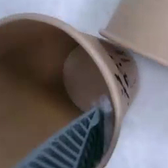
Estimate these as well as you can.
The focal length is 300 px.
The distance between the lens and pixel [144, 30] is 11.5 cm.
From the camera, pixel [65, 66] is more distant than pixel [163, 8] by 8.3 cm.
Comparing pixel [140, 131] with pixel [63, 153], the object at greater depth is pixel [140, 131].
